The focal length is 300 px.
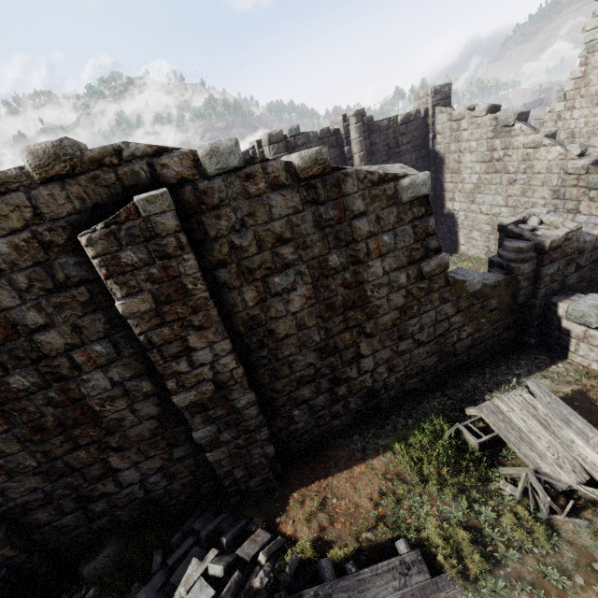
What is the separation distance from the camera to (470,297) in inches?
304

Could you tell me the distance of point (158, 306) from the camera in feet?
15.5

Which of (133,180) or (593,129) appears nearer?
(133,180)

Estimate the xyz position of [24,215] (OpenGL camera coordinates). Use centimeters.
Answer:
(-373, 114, -406)

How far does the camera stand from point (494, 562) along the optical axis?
16.1 ft

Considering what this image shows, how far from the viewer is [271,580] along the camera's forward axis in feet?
16.9

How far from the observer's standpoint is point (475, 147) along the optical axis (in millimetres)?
13891

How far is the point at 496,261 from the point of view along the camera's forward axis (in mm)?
8438

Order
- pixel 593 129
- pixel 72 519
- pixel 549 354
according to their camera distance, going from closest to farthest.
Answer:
pixel 72 519, pixel 549 354, pixel 593 129

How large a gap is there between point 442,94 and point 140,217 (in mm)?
17031

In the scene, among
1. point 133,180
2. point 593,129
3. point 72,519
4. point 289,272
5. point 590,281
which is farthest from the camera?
point 593,129

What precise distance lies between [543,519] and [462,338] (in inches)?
163

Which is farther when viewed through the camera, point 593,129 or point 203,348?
point 593,129

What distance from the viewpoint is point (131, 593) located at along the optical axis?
5652 mm

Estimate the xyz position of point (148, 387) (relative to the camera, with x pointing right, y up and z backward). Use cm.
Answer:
(-282, -165, -558)

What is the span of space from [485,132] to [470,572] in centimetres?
1545

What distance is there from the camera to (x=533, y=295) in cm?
837

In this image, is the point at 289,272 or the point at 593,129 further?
the point at 593,129

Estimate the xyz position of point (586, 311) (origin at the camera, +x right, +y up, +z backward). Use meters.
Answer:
(7.12, -0.31, -7.41)

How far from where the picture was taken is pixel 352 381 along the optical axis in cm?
739

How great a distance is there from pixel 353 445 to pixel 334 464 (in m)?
0.71

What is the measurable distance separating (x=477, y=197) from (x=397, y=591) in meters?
15.6

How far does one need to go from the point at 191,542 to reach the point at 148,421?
2715 millimetres
